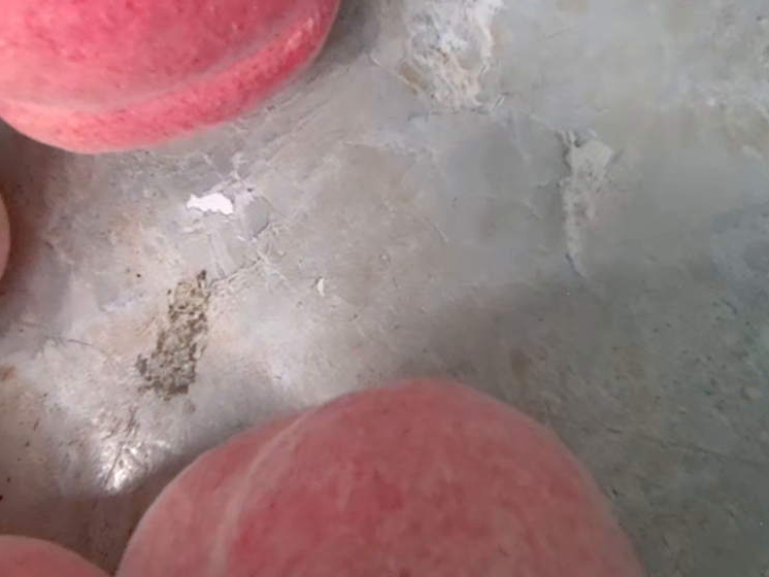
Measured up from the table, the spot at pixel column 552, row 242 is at zero centimetres.
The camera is fourteen centimetres above the table.
